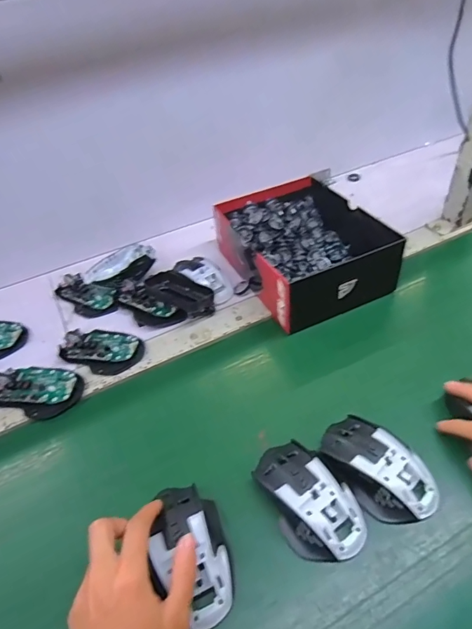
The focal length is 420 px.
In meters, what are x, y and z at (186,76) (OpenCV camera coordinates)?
(-0.098, -0.471, 0.832)

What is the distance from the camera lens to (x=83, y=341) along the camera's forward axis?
575 millimetres

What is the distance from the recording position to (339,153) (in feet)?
3.113

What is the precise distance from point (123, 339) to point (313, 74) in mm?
667

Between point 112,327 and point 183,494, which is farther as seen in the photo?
point 112,327

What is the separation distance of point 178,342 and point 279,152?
22.62 inches

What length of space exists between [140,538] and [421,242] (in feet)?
2.017

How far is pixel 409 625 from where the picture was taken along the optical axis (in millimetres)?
334

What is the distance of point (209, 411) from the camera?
0.891 metres

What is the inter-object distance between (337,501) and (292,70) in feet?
2.667

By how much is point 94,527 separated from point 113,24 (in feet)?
2.606

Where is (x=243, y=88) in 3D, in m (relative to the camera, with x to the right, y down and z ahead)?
(0.014, -0.466, 0.870)

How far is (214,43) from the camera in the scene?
31.62 inches

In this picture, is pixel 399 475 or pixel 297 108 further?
pixel 297 108

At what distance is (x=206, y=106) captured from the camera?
879 mm

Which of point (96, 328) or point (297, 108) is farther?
point (297, 108)

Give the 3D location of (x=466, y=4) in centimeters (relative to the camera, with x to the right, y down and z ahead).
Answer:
(37.9, -51.1, 69.6)

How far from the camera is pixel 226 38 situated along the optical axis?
801mm

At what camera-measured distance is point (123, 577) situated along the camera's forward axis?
0.319 meters

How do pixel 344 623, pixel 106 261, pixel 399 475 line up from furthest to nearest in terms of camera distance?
pixel 106 261
pixel 399 475
pixel 344 623

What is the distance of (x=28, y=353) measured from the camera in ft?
1.902

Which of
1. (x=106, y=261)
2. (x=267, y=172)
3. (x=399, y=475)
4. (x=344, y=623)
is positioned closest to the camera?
(x=344, y=623)

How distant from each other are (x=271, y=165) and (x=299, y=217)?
31.0 centimetres
